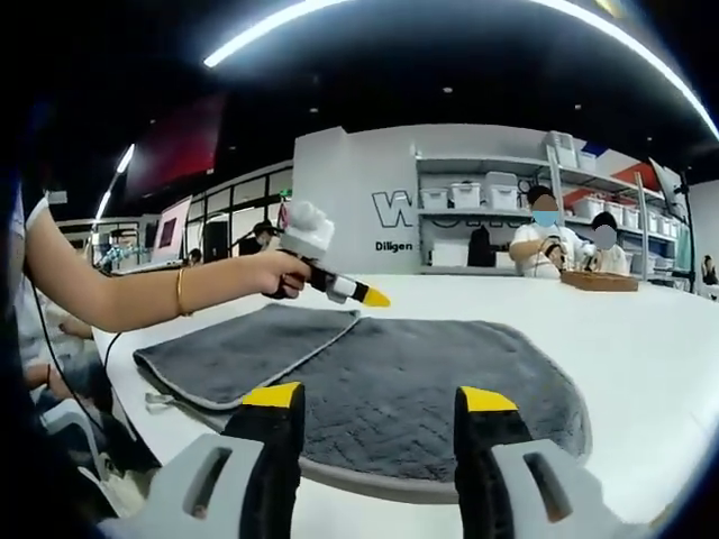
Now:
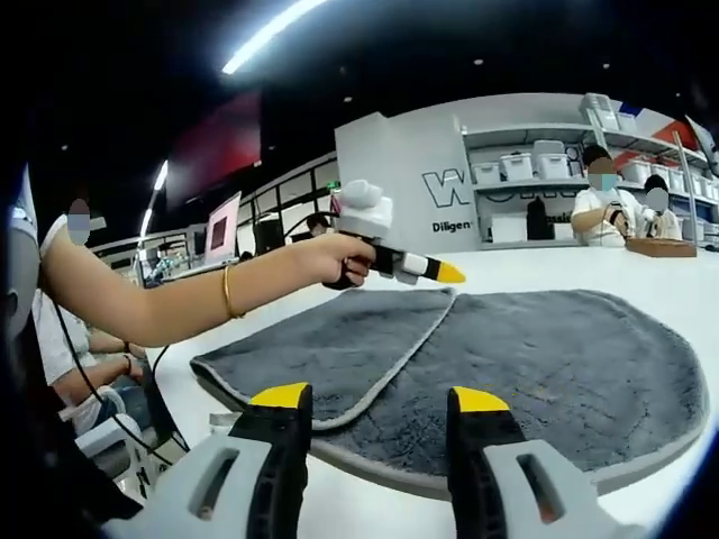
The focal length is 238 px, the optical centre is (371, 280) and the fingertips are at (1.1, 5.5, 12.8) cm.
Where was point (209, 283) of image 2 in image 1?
[165, 281]
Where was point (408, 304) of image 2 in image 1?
[316, 322]
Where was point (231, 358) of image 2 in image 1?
[165, 354]
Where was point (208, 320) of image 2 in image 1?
[159, 314]
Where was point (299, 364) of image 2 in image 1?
[210, 364]
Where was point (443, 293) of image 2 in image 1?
[350, 315]
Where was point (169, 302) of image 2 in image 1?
[129, 293]
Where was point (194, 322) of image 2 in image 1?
[148, 315]
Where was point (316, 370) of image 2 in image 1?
[224, 370]
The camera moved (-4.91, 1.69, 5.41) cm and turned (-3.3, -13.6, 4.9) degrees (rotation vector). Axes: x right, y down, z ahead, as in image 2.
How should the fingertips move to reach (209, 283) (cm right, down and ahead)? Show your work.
Match in image 1: (165, 281)
Lens distortion: too large to triangulate
Estimated depth ≈ 22.2 cm
Right of the camera ≈ -18.2 cm
Down from the camera ≈ 0.3 cm
Offset = (right, down, depth) − fingertips = (-18.2, 0.3, 22.2) − (1.1, 5.5, 12.8) = (-19.3, -5.2, 9.4) cm
Between the fingers? no
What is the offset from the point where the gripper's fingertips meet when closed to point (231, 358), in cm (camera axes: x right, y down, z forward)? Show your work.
Match in image 1: (165, 354)
Lens distortion: too large to triangulate
Estimated depth ≈ 21.2 cm
Right of the camera ≈ -14.9 cm
Down from the camera ≈ 8.3 cm
Offset = (right, down, depth) − fingertips = (-14.9, 8.3, 21.2) − (1.1, 5.5, 12.8) = (-16.0, 2.8, 8.4) cm
Between the fingers? no
